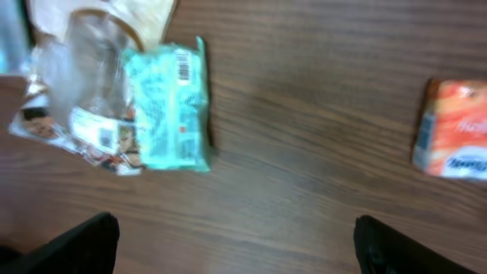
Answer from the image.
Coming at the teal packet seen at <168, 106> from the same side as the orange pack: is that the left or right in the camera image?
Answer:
right
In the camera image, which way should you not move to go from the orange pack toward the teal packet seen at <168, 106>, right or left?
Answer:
right
